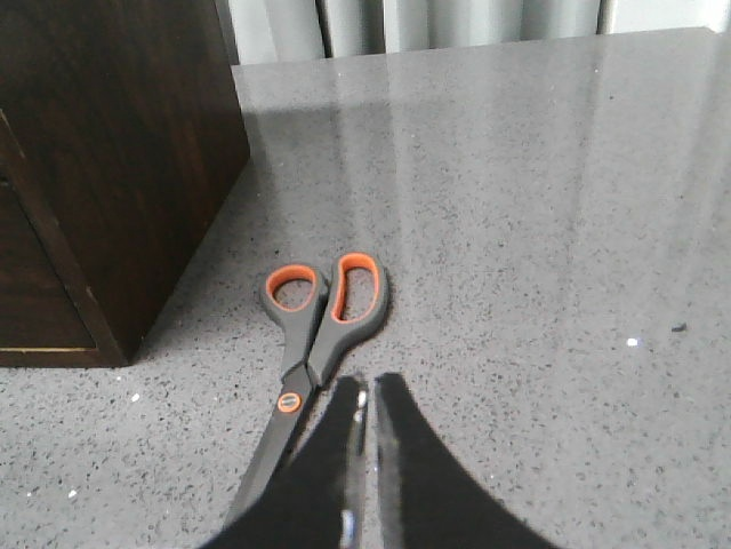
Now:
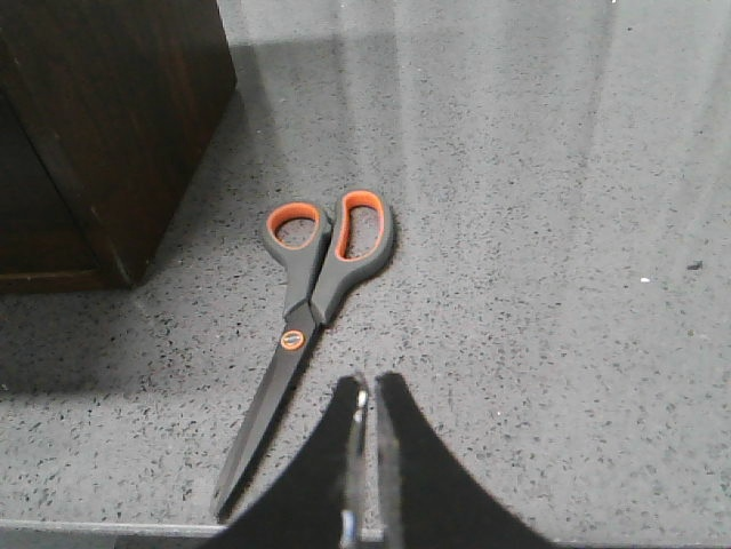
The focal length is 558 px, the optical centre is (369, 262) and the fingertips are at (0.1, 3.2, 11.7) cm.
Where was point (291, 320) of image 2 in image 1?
[288, 382]
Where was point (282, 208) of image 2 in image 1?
[281, 270]
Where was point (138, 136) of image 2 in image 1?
[144, 208]
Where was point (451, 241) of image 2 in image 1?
[444, 303]
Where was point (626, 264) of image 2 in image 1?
[613, 326]
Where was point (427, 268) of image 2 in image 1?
[421, 329]
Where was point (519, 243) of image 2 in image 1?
[509, 304]
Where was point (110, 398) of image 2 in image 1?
[108, 462]
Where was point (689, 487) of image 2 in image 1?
out of view
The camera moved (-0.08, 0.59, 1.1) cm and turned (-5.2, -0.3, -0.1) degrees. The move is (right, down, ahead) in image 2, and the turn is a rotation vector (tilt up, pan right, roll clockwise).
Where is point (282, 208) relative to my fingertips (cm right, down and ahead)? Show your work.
In image 1: (281, 270)
Lens distortion: small
Without the rotation = (281, 270) rotated by (5.2, 0.3, 0.1) degrees = (284, 219)
Disparity in y = 219 - 208 = 11 px
Pixels from centre = 219 - 262 = -43 px
Depth = (focal length × move down - pixels from centre × move ahead) / disparity = (558 × 0.59 - (-43) × 1.1) / 11 = (329.22 - (-47.3)) / 11 = 376.52 / 11 = 34.2 cm
Right of the camera = (x - centre x) × depth / focal length = (282 - 369) × 34.2 / 558 = -5.3 cm
Down from the camera = (y - centre y) × depth / focal length = (208 - 262) × 34.2 / 558 = -3.3 cm
From the fingertips = (right, down, depth) - fingertips = (-5.3, -3.3, 34.2) - (0.1, 3.2, 11.7) = (-5.4, -6.5, 22.5) cm
Would the fingertips close on that exact spot? no
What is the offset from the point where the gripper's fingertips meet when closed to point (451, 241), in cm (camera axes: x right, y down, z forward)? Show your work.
In image 1: (444, 303)
Lens distortion: small
Without the rotation = (444, 303) rotated by (5.2, 0.3, 0.1) degrees = (447, 252)
Disparity in y = 252 - 241 = 11 px
Pixels from centre = 252 - 262 = -10 px
Depth = (focal length × move down - pixels from centre × move ahead) / disparity = (558 × 0.59 - (-10) × 1.1) / 11 = (329.22 - (-11)) / 11 = 340.22 / 11 = 30.9 cm
Right of the camera = (x - centre x) × depth / focal length = (451 - 369) × 30.9 / 558 = 4.5 cm
Down from the camera = (y - centre y) × depth / focal length = (241 - 262) × 30.9 / 558 = -1.2 cm
From the fingertips = (right, down, depth) - fingertips = (4.5, -1.2, 30.9) - (0.1, 3.2, 11.7) = (4.4, -4.4, 19.2) cm
Would the fingertips close on that exact spot? no
